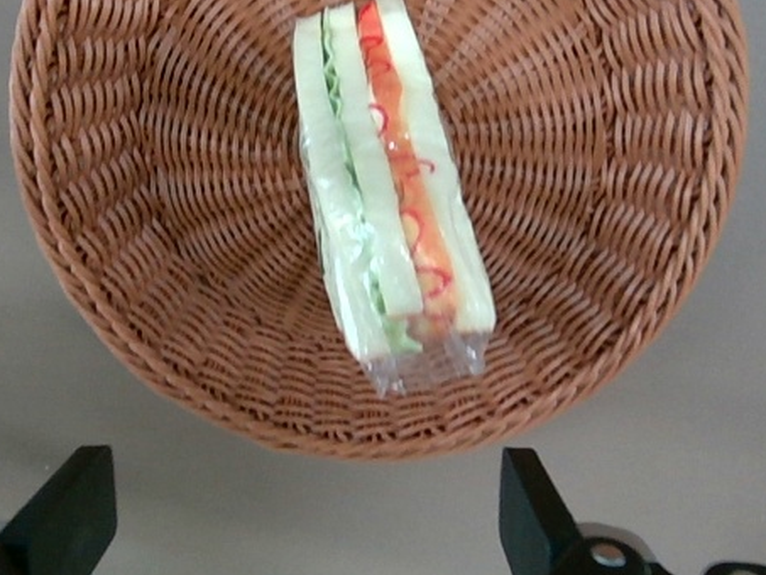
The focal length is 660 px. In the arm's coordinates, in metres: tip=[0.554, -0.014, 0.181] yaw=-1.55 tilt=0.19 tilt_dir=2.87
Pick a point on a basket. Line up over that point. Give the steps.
Basket: pixel (154, 169)
Where the gripper would land: (354, 230)
Offset right in the image: about -0.095 m
Offset up in the image: about 0.033 m
Image right, in the arm's axes = (cos(yaw), sin(yaw)) = (cos(-1.55), sin(-1.55)) = (0.021, -1.000)
Image up, in the arm's axes = (-sin(yaw), cos(yaw)) = (1.000, 0.021)
Move = offset right * image right + offset up * image up = -0.095 * (0.021, -1.000) + 0.033 * (1.000, 0.021) = (0.031, 0.096) m
Target = tip + move = (0.554, -0.014) + (0.031, 0.096) = (0.585, 0.082) m
Length of the move = sqrt(0.031^2 + 0.096^2) = 0.101 m
Lined up before the move (within 0.02 m)? 0.101 >= 0.02, so no
